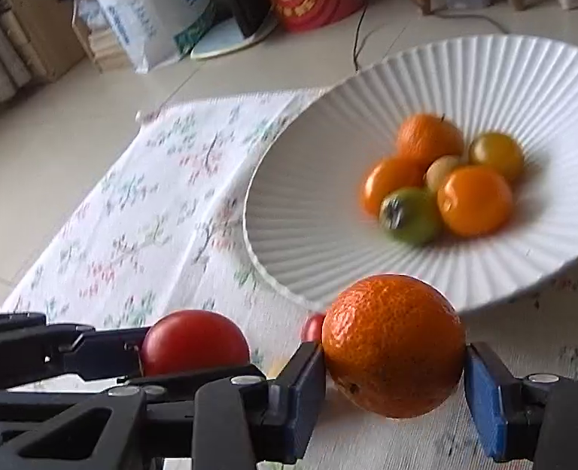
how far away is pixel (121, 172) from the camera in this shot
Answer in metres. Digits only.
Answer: 0.488
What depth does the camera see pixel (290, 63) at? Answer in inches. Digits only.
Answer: 50.7
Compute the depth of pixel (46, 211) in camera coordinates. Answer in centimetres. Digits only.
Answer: 129.5
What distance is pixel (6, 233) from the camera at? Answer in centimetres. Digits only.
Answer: 130.8
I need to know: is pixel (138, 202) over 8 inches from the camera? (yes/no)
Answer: Yes.
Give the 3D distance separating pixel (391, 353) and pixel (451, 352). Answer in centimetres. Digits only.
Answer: 1.5
